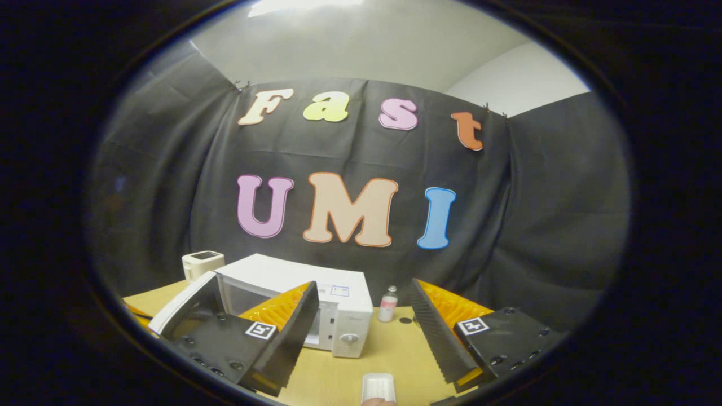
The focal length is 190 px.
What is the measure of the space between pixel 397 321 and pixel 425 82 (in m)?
2.47

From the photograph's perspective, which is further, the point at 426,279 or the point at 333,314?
the point at 426,279

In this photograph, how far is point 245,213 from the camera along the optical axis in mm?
674

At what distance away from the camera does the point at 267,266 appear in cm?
50.5

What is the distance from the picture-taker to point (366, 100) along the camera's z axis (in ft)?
2.45

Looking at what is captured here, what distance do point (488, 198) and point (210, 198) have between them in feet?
4.58

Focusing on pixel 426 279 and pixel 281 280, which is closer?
pixel 281 280

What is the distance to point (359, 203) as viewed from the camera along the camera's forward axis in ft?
2.35

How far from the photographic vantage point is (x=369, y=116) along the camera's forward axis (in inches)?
29.31

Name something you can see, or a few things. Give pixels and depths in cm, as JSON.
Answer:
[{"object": "small bottle", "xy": [387, 303], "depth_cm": 58.6}, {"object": "microwave", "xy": [338, 296], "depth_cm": 39.1}]

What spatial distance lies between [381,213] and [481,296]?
0.81 metres

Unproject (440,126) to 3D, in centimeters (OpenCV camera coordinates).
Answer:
(39.3, -46.0, 75.4)

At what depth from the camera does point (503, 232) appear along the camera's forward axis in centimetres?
73.7

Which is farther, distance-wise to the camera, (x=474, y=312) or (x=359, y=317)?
(x=359, y=317)

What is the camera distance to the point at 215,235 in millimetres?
651

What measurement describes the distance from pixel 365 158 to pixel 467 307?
0.72 metres

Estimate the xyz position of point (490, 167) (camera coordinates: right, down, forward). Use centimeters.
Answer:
(68.2, -23.8, 75.9)

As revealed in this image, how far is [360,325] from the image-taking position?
0.33m
